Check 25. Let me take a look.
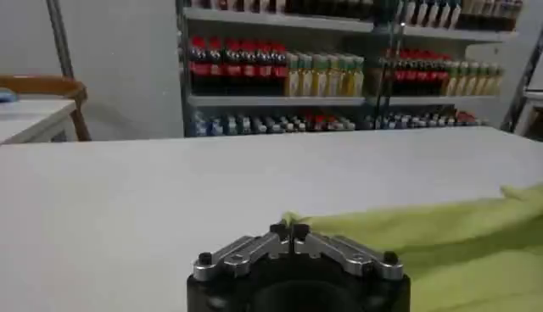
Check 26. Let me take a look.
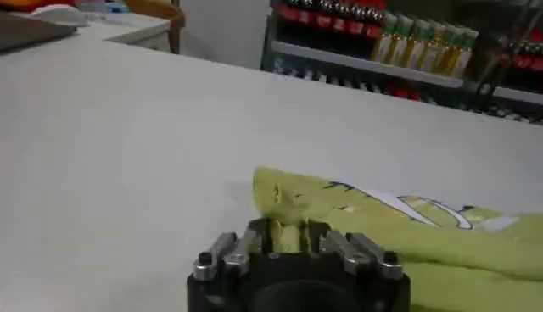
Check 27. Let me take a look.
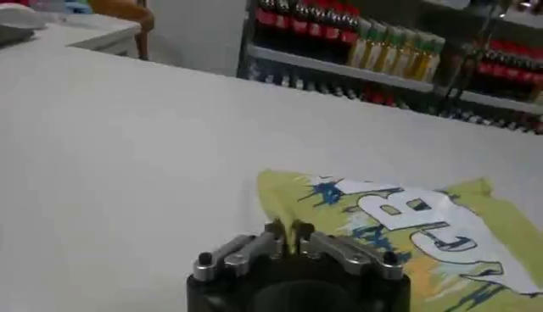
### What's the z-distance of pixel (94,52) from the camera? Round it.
52 cm.

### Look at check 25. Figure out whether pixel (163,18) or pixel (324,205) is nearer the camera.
Pixel (324,205).

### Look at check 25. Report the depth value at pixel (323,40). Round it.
166 cm.

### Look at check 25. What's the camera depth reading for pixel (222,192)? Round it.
39 cm.

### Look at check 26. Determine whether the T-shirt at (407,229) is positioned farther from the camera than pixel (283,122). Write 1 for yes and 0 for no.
0

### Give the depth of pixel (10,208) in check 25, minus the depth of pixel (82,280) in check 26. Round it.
16 cm.

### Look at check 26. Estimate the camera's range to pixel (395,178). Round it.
33 cm.

